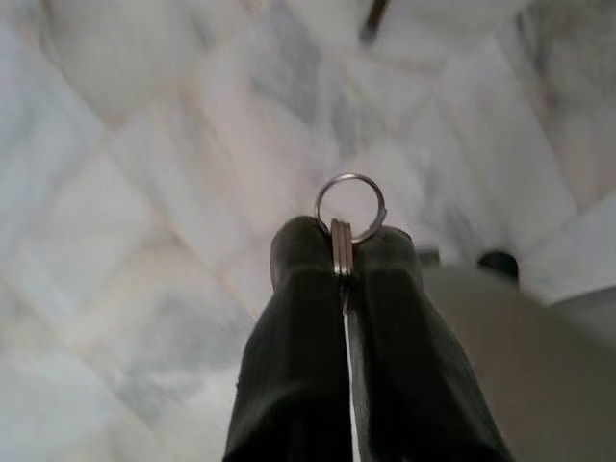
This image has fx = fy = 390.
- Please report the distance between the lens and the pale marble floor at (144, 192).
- That's 62.6 cm.
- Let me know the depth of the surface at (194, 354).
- Approximately 64.1 cm.
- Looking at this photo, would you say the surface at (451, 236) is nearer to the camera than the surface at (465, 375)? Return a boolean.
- false
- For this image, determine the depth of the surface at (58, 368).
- Estimated at 64.7 cm.
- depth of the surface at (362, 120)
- About 61.3 cm from the camera.
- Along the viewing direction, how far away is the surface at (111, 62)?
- I'd estimate 61.5 cm.
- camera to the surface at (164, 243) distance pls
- Roughly 63.1 cm from the viewpoint.
